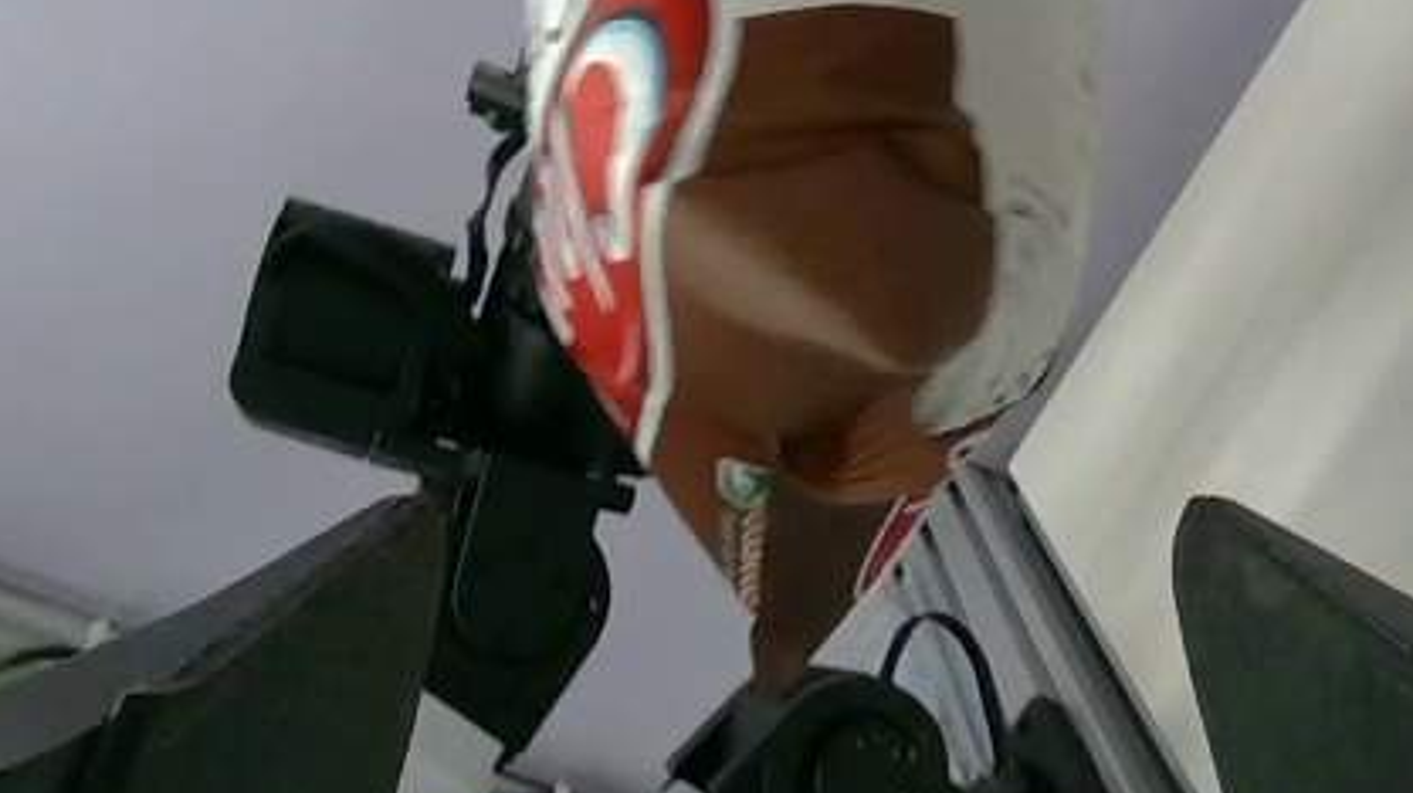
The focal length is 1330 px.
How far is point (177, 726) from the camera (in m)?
0.091
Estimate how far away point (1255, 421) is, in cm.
50.7
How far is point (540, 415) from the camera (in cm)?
40.2
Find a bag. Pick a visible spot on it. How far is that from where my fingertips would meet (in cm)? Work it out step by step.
Where the fingertips would meet: at (800, 533), depth: about 14.9 cm
Bag: at (814, 25), depth: about 18.4 cm
Ahead = object depth - fingertip depth = 18.4 - 14.9 = 3.5 cm
Right of the fingertips: about 0.2 cm
Down from the fingertips: about -6.6 cm
Straight-line distance = sqrt(ahead^2 + right^2 + down^2) = sqrt(3.5^2 + 0.2^2 + (-6.6)^2) = 7.5 cm
